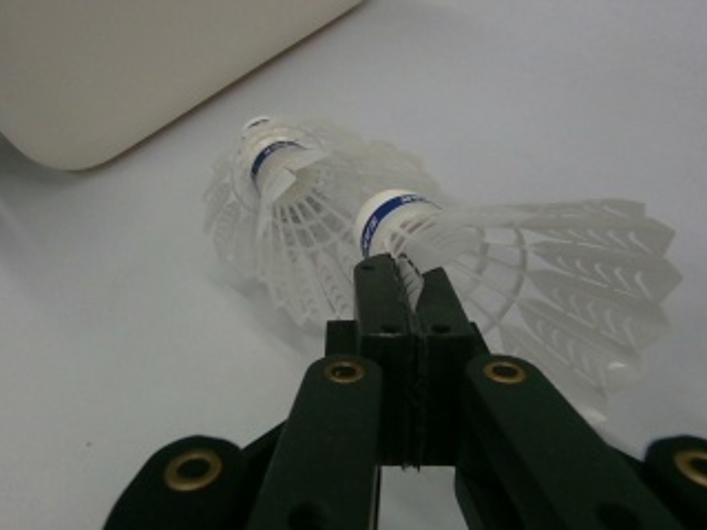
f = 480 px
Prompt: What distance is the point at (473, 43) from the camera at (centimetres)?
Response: 26.6cm

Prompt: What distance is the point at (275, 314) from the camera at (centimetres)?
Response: 17.4cm

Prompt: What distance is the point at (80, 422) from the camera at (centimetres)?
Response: 15.8cm

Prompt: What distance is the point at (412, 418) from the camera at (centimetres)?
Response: 8.0cm

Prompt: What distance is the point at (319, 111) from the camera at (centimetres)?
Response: 24.7cm

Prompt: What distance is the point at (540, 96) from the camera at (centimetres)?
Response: 22.8cm

